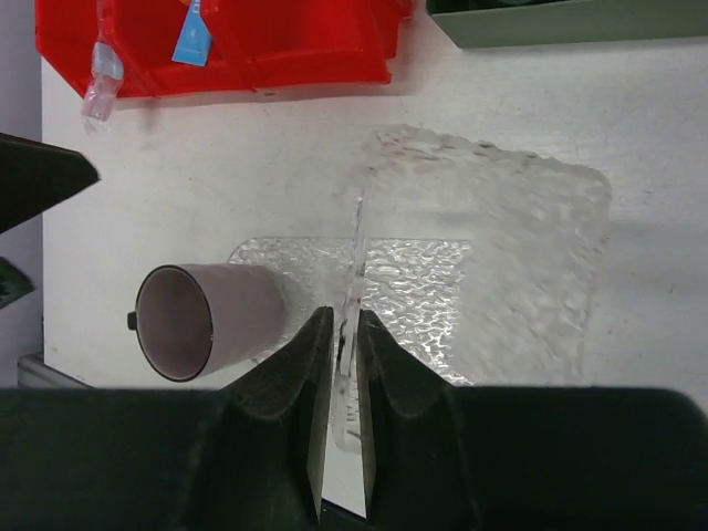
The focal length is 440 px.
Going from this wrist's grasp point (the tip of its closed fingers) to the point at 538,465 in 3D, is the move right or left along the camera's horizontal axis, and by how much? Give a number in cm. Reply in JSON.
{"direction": "right", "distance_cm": 1.6}

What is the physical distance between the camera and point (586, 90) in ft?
0.843

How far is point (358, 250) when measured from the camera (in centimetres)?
34.0

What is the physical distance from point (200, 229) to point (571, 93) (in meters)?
0.337

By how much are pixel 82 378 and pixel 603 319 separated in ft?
1.969

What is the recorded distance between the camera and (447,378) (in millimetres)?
310

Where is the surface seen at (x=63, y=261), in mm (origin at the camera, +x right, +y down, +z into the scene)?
(-379, -3, 567)

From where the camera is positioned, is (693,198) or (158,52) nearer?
(693,198)

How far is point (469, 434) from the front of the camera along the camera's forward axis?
0.103ft

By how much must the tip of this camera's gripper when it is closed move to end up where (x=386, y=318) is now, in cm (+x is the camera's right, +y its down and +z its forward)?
(2.9, 2.2, 18.0)

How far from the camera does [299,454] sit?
0.052m

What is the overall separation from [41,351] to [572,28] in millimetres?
768

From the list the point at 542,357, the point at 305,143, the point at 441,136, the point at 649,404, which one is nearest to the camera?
the point at 649,404

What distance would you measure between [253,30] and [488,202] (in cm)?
21.4

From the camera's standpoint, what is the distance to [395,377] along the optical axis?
3.38 inches

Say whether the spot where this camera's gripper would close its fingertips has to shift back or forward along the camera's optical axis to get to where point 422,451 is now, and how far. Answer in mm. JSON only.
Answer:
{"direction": "back", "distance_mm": 110}

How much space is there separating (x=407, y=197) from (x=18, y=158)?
0.227 metres

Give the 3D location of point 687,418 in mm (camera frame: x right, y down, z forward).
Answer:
(26, 12, 33)

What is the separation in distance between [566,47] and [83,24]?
0.458m

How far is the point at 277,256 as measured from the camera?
1.257 feet

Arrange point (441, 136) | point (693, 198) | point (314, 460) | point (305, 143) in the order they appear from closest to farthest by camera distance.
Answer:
point (314, 460)
point (693, 198)
point (441, 136)
point (305, 143)

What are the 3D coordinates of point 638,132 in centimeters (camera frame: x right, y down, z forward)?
(16.4, -7.5, 24.5)

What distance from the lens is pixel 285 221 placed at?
1.237ft

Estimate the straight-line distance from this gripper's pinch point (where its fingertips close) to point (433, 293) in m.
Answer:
0.171

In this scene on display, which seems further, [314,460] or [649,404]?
[314,460]

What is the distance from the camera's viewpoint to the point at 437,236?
1.007 feet
